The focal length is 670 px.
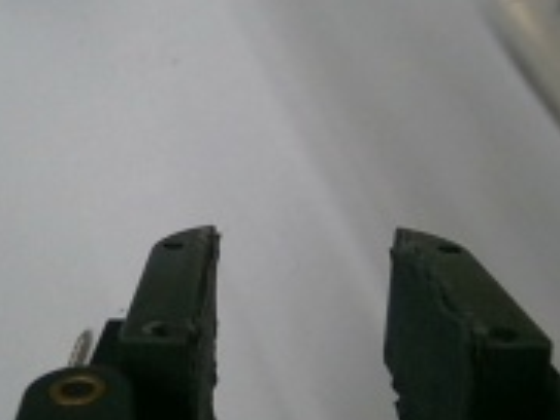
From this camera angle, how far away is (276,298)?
0.169m

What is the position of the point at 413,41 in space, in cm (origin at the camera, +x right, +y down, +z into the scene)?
(3.7, -4.8, 19.4)

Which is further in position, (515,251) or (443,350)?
(515,251)

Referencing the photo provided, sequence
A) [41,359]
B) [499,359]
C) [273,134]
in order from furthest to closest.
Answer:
[273,134], [41,359], [499,359]

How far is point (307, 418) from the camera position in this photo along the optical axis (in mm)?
159

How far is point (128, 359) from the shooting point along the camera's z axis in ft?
0.240

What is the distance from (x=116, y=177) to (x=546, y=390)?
0.134m

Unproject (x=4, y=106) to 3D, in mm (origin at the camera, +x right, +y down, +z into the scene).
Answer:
(-79, -30, 190)

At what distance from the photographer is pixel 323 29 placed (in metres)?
0.196

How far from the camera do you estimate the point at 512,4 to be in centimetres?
19.8

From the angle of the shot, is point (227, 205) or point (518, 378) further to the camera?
point (227, 205)

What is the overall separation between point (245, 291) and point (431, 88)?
76 millimetres

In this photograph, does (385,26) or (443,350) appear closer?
(443,350)

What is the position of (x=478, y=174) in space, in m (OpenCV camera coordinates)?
(0.052, -0.009, 0.180)

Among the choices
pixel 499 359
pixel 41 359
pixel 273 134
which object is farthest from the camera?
pixel 273 134

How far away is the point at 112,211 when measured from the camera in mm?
178

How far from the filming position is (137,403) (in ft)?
0.240

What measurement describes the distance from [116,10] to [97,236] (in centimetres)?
7.1

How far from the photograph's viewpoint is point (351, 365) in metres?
0.163

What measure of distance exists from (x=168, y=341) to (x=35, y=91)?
0.461 ft

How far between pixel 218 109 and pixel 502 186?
0.079 metres

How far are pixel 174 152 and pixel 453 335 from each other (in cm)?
12.2

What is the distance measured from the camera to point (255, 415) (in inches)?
6.27
